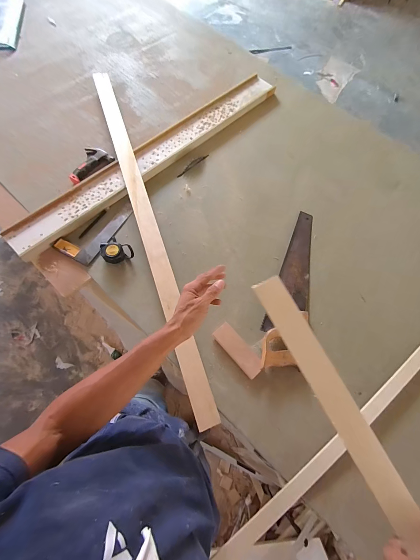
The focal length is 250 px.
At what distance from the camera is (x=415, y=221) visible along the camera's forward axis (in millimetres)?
867

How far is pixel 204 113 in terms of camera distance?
0.97m

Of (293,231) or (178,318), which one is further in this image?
(293,231)

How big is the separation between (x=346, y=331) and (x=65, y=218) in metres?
0.88

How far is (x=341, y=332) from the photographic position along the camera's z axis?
0.68 metres

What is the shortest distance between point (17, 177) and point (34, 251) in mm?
268

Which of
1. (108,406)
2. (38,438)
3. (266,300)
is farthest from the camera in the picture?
(266,300)

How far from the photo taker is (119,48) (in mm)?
1083

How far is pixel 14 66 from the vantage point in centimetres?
97.5

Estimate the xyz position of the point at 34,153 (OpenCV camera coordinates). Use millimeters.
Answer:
(-573, -412, 825)

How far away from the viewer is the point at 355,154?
0.94 metres

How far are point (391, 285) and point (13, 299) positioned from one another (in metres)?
1.81

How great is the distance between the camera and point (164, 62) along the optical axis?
1091mm

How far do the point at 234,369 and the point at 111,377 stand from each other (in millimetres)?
351

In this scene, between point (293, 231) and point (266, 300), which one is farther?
point (293, 231)

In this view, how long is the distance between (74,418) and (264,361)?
0.42m

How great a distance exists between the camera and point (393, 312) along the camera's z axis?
0.72 metres

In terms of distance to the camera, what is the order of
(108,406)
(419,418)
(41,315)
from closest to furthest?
1. (108,406)
2. (419,418)
3. (41,315)

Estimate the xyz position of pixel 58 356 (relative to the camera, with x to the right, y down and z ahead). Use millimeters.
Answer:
(-809, 412, 1312)

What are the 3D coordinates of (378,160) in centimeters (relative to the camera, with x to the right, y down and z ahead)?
(61.4, -43.1, 93.3)

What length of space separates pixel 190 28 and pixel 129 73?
1.366 feet

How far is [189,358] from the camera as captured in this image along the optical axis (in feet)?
2.03

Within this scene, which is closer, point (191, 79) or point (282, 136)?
point (282, 136)
